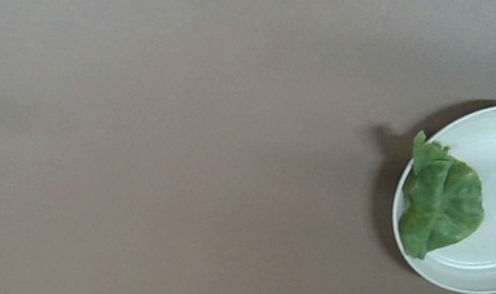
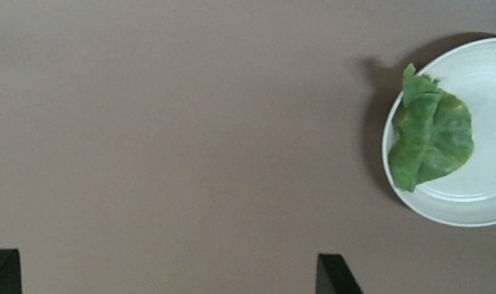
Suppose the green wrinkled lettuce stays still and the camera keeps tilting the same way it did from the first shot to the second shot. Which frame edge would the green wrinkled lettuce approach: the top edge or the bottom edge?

the top edge

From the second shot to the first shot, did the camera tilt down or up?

up

